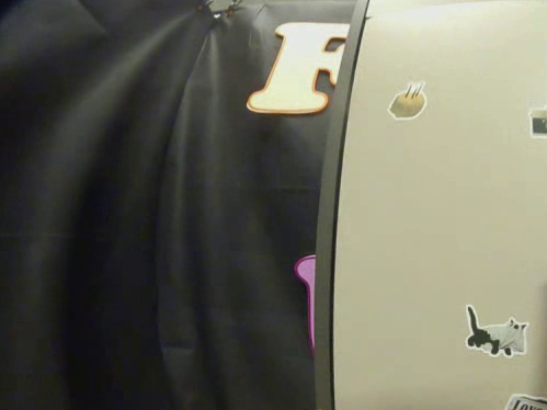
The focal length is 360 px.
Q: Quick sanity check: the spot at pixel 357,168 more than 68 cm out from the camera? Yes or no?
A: No.
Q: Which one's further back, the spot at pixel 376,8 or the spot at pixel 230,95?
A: The spot at pixel 230,95.
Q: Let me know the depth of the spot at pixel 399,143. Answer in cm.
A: 30.3 cm.
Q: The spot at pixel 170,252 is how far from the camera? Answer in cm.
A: 71.3 cm.
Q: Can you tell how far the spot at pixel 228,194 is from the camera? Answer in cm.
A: 75.2 cm.
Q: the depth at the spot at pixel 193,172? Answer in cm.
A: 77.2 cm.
